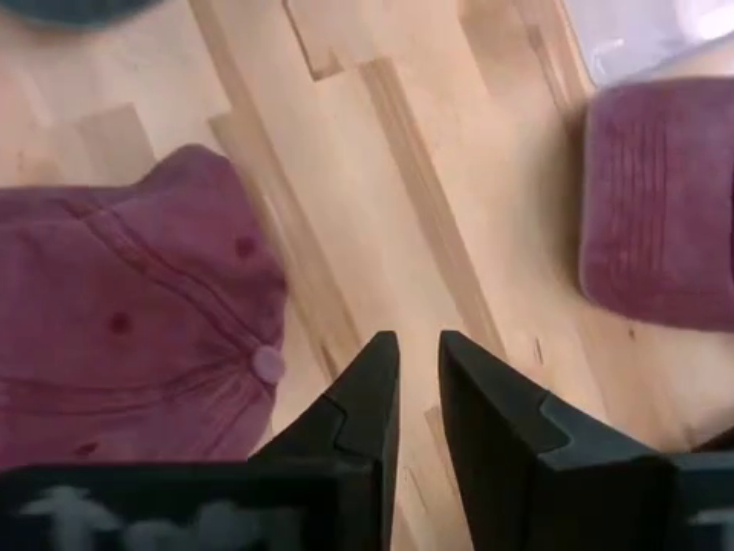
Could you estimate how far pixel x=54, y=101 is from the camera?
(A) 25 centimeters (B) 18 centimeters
A
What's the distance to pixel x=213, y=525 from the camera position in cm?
3 centimeters
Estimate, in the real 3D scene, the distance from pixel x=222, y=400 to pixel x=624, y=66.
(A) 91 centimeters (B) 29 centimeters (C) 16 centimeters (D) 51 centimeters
B
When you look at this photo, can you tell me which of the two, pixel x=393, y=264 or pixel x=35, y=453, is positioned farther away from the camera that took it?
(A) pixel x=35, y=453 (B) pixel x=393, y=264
B
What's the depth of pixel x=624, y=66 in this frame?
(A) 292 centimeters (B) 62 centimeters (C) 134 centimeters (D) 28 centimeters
D
